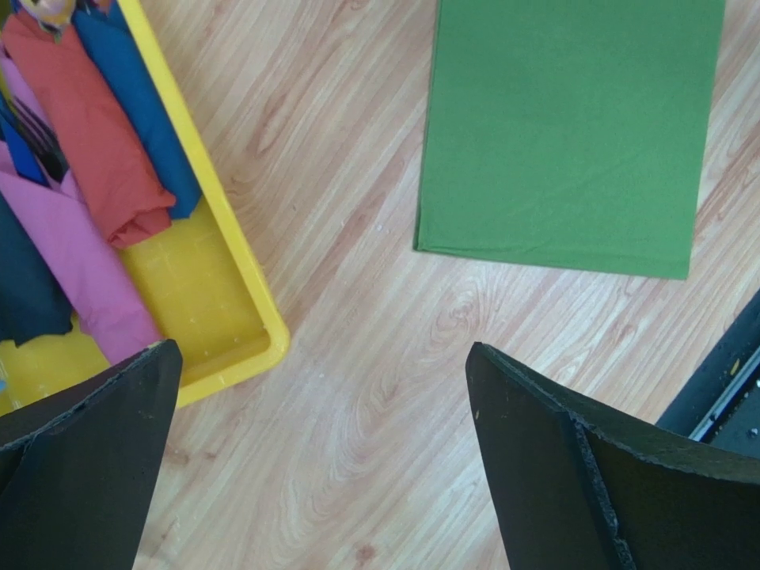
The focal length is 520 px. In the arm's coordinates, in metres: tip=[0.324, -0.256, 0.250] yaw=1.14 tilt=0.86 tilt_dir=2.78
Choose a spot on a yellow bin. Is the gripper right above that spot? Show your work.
Yellow bin: pixel (193, 266)
Spot straight below the gripper: (352, 311)
Offset right in the image ~ -0.120 m
Offset up in the image ~ 0.033 m
Image right, in the arm's axes = (cos(yaw), sin(yaw)) = (cos(1.14), sin(1.14)) = (0.418, 0.909)
Image up, in the arm's axes = (-sin(yaw), cos(yaw)) = (-0.909, 0.418)
Move = offset right * image right + offset up * image up = -0.120 * (0.418, 0.909) + 0.033 * (-0.909, 0.418) = (-0.080, -0.095) m
Goal = tip + move = (0.324, -0.256) + (-0.080, -0.095) = (0.244, -0.351) m
Length of the move = sqrt((-0.080)**2 + (-0.095)**2) = 0.124 m
Lined up (within 0.02 m)? 0.124 >= 0.02, so no
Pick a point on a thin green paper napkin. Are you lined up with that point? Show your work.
Thin green paper napkin: pixel (573, 77)
Spot straight below the gripper: (352, 311)
Offset right in the image ~ 0.158 m
Offset up in the image ~ 0.171 m
Image right, in the arm's axes = (cos(yaw), sin(yaw)) = (cos(1.14), sin(1.14)) = (0.418, 0.909)
Image up, in the arm's axes = (-sin(yaw), cos(yaw)) = (-0.909, 0.418)
Move = offset right * image right + offset up * image up = 0.158 * (0.418, 0.909) + 0.171 * (-0.909, 0.418) = (-0.089, 0.215) m
Goal = tip + move = (0.324, -0.256) + (-0.089, 0.215) = (0.235, -0.041) m
Length of the move = sqrt((-0.089)**2 + 0.215**2) = 0.233 m
Lined up (within 0.02 m)? 0.233 >= 0.02, so no
